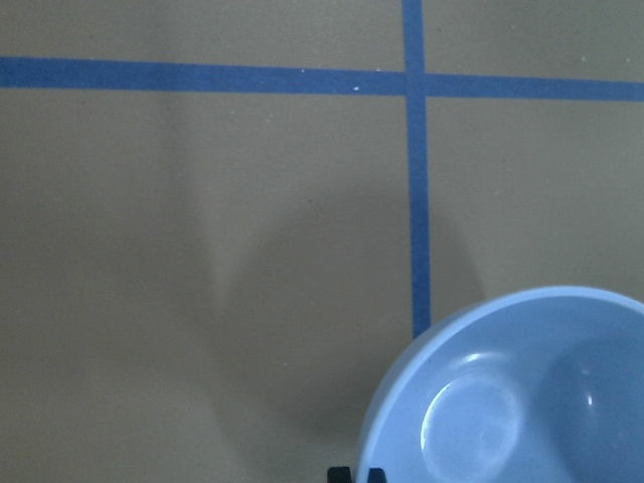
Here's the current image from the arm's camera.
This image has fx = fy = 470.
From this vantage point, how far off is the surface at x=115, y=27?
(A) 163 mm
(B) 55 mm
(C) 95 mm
A
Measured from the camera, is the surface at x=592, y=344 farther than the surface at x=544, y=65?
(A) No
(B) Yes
A
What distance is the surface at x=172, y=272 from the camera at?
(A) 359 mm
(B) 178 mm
B
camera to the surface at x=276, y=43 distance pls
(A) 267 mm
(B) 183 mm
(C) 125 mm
B
